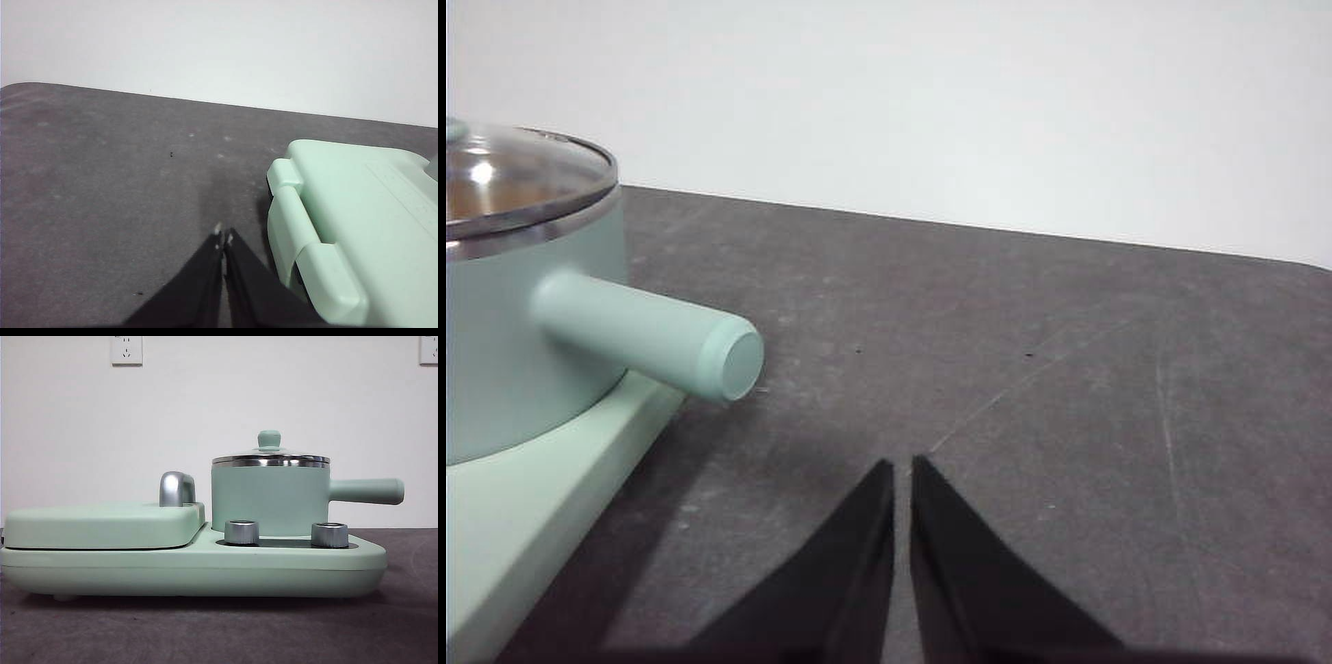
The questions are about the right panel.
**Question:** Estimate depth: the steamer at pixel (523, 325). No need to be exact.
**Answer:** ~23 cm

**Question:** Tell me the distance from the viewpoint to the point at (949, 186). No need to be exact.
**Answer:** ~71 cm

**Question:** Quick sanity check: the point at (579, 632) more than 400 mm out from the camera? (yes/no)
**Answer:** No

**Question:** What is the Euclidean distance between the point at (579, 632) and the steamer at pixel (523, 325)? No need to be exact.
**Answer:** ~12 cm

